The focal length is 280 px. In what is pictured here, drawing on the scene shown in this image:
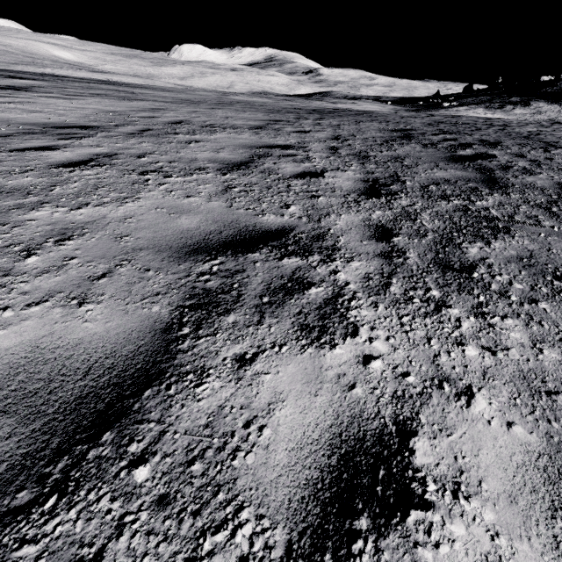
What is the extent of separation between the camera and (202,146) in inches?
210

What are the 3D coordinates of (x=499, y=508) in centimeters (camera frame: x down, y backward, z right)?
(89, -110, 86)

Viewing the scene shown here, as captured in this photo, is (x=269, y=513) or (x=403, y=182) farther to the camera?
(x=403, y=182)

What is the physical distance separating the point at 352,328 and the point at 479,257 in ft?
5.64

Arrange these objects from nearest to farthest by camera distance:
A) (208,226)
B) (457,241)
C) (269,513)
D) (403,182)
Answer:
1. (269,513)
2. (208,226)
3. (457,241)
4. (403,182)

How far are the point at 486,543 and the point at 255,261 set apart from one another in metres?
1.93

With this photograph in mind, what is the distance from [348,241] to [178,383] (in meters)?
1.96

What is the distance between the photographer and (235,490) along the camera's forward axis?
106 cm

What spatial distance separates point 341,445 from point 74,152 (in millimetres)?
5317

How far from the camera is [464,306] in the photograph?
207 cm

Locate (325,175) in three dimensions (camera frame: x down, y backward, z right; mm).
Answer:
(-1689, -4484, 708)

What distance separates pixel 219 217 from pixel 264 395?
202cm

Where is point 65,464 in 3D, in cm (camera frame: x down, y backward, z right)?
(69, -106, -82)

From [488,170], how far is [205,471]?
21.0 feet

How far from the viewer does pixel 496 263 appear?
2.54 m

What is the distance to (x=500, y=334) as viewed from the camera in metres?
1.87

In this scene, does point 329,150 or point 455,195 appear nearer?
point 455,195

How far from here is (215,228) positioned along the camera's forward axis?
2.68 m

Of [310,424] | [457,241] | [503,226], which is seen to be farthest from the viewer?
[503,226]

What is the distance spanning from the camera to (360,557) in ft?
3.12

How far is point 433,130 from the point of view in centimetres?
935

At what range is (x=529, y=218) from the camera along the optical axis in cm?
340

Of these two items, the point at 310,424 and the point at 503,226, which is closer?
the point at 310,424
